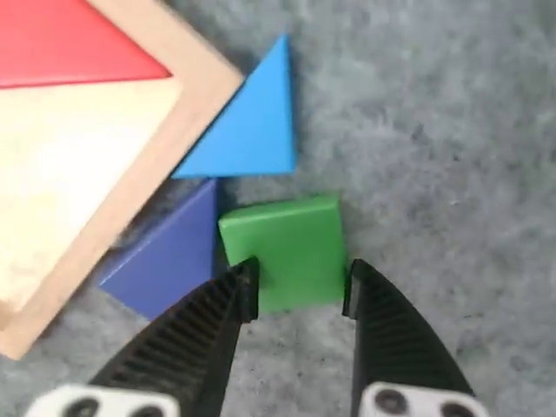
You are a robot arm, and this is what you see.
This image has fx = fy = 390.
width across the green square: 3 centimetres
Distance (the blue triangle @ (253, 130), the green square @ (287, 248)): 4 centimetres
